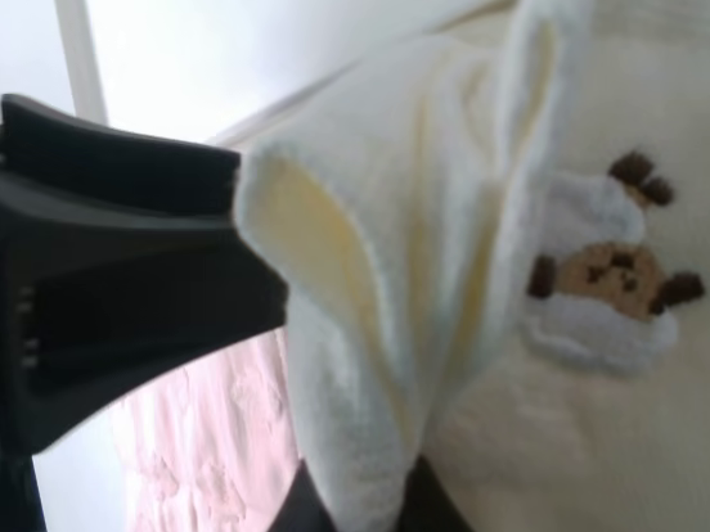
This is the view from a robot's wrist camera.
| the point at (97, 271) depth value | 15.5 cm. |
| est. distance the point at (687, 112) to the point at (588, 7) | 2.9 cm. |
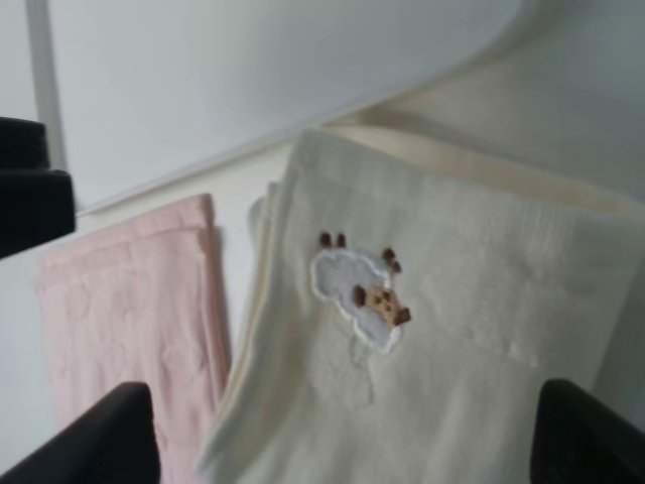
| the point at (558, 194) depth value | 18.5 cm. |
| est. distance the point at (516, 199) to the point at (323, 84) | 10.0 cm. |
